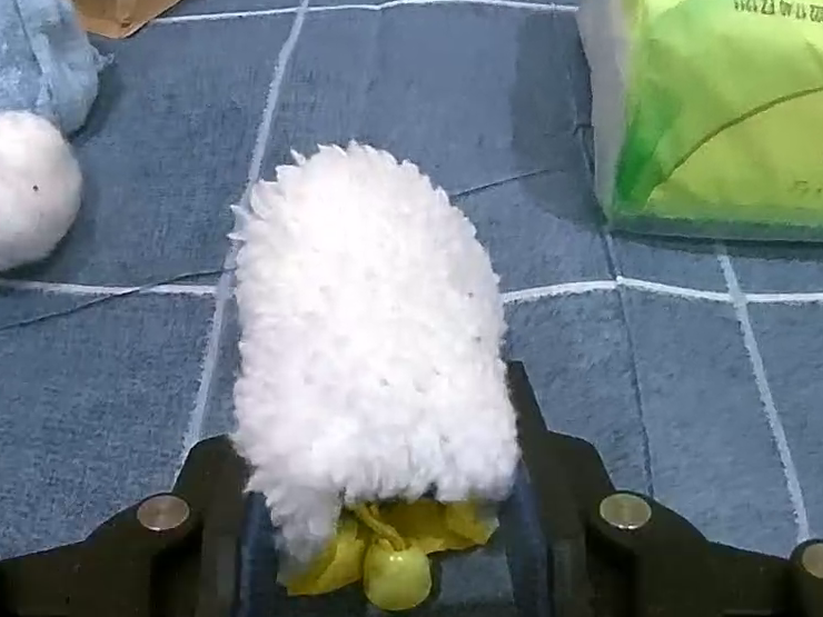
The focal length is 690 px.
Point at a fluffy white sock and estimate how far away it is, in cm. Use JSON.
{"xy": [369, 302], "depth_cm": 9.5}
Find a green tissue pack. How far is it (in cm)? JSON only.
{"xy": [801, 66], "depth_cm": 12.2}
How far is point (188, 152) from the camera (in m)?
0.192
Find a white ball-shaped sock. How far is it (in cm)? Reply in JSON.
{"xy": [5, 177], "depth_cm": 14.9}
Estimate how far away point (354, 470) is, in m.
0.081
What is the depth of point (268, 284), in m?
0.099
